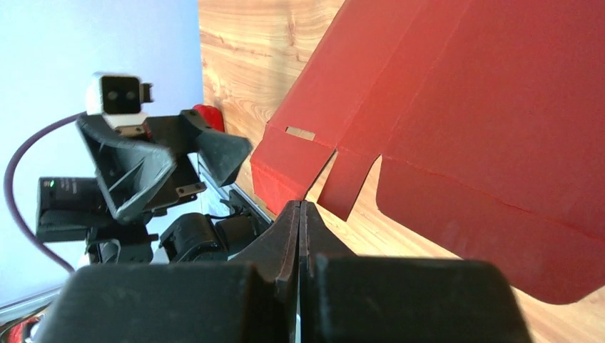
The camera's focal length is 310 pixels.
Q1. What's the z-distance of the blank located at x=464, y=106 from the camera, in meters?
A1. I'd estimate 0.119 m.

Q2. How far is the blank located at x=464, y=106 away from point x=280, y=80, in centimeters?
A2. Best guess: 30.9 cm.

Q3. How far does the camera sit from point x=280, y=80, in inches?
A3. 15.7 in.

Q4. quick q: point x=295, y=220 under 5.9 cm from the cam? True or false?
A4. false

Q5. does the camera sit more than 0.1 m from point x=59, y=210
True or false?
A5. true

